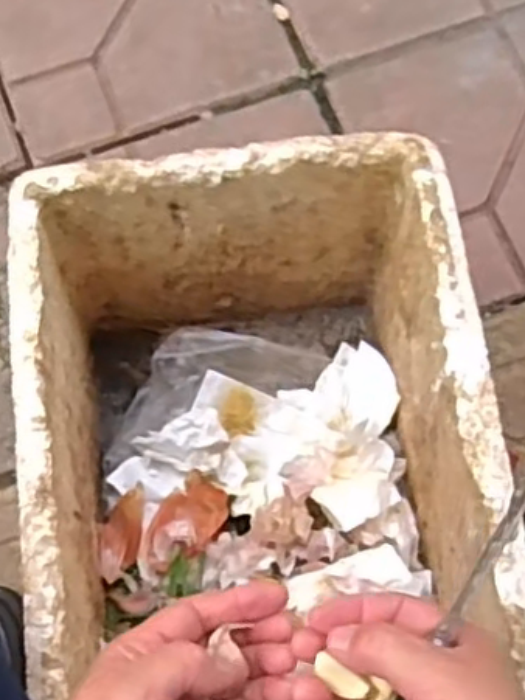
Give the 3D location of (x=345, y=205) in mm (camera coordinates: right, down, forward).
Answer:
(62, -105, 735)

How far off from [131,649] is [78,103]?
73.4cm

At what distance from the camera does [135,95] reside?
1001 millimetres

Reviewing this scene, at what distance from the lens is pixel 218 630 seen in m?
0.402

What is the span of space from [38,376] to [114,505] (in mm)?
177

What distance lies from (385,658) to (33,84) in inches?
31.99

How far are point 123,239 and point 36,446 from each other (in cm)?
20.3

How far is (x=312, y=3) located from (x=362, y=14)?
53mm

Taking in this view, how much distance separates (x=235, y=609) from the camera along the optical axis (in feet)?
1.317

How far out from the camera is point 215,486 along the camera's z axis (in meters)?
0.747

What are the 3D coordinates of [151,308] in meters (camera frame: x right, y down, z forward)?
(-0.098, -0.034, 0.831)

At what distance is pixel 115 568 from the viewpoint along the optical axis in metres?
0.733

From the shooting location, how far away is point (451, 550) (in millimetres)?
665

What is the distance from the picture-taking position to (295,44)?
1.031 m

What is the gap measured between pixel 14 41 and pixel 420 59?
42.1 cm

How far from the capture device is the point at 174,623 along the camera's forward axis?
15.64 inches

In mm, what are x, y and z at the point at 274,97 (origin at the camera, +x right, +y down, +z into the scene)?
(10, -254, 1014)

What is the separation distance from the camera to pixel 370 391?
32.07 inches
